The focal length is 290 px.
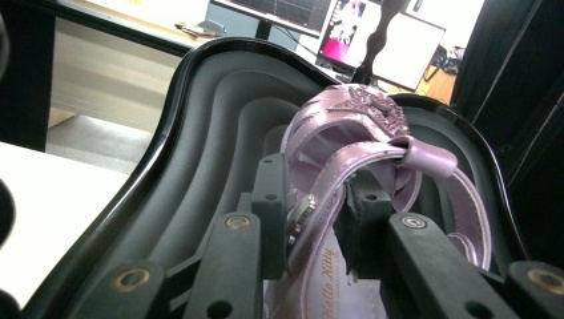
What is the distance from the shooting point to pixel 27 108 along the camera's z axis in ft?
3.087

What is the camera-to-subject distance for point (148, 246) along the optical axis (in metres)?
0.138

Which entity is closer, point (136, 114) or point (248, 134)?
point (248, 134)

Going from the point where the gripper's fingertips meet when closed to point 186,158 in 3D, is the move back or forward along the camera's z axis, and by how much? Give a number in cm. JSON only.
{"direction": "forward", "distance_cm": 6.0}

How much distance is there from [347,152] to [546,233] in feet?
4.714

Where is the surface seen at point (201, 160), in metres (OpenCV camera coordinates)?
(-0.049, 0.000, 0.176)

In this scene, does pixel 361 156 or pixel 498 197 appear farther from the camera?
pixel 498 197

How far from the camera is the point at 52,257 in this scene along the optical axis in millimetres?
258

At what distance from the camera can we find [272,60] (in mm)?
250

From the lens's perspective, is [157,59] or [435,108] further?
[157,59]

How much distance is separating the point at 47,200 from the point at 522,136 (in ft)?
4.817

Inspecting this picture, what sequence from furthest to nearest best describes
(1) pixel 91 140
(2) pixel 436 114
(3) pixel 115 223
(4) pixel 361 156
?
(1) pixel 91 140 > (2) pixel 436 114 > (3) pixel 115 223 > (4) pixel 361 156

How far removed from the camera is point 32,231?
0.896ft

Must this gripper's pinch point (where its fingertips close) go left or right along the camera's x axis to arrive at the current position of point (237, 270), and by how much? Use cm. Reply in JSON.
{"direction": "left", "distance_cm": 1.8}

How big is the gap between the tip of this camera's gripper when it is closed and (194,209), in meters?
0.073

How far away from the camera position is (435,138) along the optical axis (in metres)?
0.258

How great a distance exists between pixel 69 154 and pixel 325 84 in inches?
66.16

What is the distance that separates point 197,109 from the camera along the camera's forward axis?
0.199m

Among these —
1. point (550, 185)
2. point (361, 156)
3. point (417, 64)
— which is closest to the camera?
point (361, 156)

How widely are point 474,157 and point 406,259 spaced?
0.804 ft

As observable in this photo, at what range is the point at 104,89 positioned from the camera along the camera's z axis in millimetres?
1242

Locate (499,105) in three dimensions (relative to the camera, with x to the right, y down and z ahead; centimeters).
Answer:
(85.3, -21.3, 112.6)

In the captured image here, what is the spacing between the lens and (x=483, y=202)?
0.751 ft

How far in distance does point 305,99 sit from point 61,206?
0.288 metres

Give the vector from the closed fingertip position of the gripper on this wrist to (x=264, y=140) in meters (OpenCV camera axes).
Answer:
(-0.022, -0.021, 0.085)

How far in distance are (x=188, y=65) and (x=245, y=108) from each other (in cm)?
5.3

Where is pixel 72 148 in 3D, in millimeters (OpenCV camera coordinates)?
(-1129, -62, 1539)
